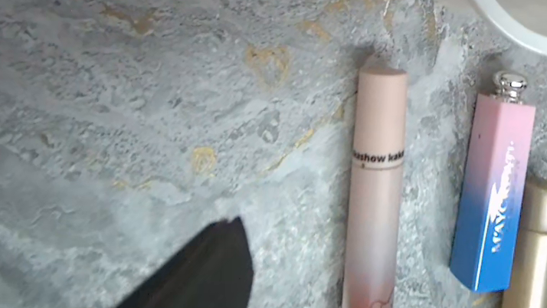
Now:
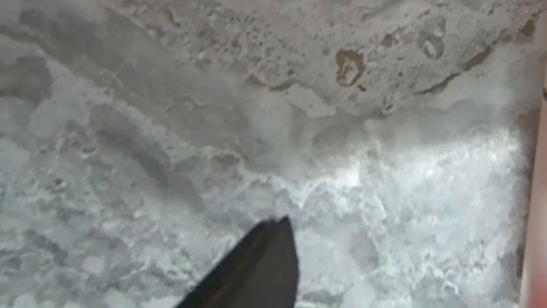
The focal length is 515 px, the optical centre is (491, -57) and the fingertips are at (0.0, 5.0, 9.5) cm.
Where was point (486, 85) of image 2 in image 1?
[311, 157]
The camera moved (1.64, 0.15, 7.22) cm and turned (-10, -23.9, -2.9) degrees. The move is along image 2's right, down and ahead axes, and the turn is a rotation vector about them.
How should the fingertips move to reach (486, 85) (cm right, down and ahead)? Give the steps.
Match in image 1: (311, 157)
Lens distortion: small
Without the rotation = (311, 157) rotated by (10, 23.9, 2.9) degrees = (529, 45)
Shift in x = 529 - 486 = 43 px
Pixels from centre = 529 - 491 = 38 px
Depth = (focal length * move right - pixels from centre * move ahead) / shift = (515 * 1.64 - 38 * 7.22) / 43 = (844.6 - 274.36) / 43 = 570.24 / 43 = 13.3 cm
Right of the camera ~ -0.1 cm
Down from the camera ~ 3.4 cm
From the fingertips = (right, down, depth) - fingertips = (-0.1, 3.4, 13.3) - (0.0, 5.0, 9.5) = (-0.1, -1.6, 3.8) cm
Between the fingers? no
